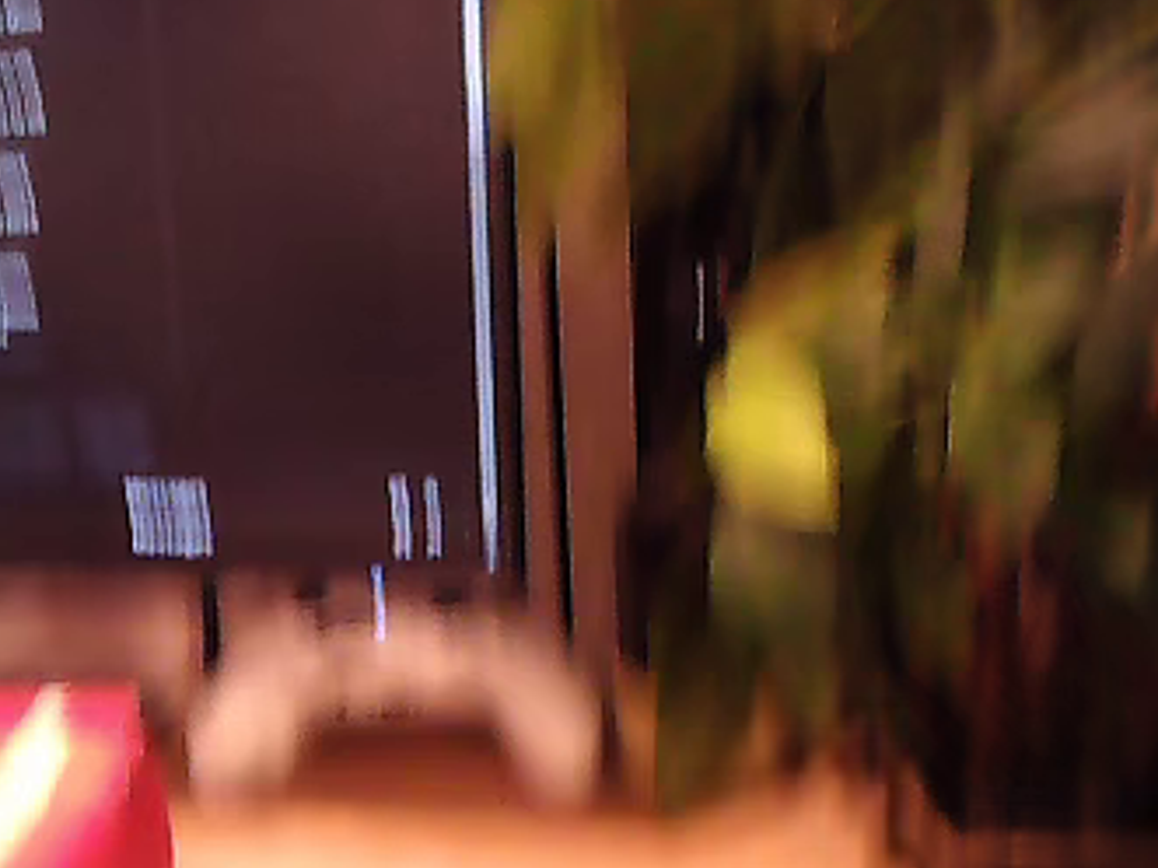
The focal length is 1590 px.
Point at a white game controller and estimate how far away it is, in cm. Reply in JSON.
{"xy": [418, 666], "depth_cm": 60.3}
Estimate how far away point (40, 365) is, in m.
0.488
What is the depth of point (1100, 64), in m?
0.396
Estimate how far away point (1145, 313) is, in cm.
38.6
